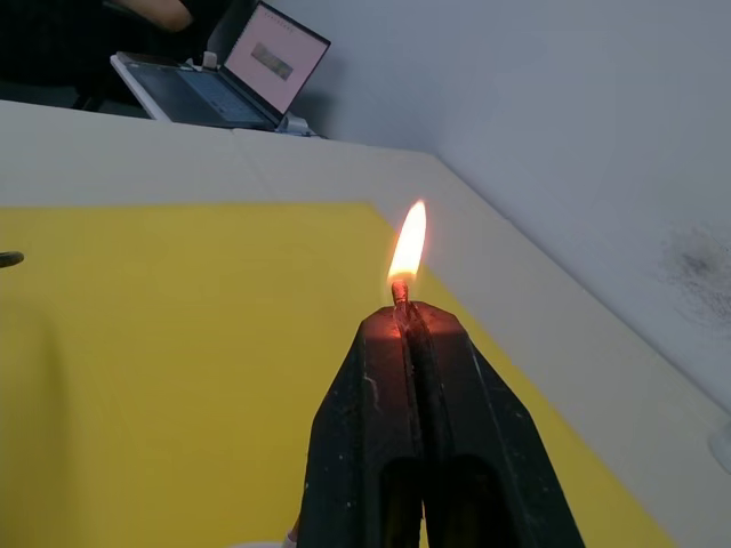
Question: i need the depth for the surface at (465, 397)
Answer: Around 67 mm

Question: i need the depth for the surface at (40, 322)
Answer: Around 259 mm

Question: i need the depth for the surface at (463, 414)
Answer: Around 64 mm

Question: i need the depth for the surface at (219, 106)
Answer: Around 1022 mm

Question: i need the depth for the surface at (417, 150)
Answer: Around 902 mm

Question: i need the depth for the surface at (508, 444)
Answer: Around 62 mm

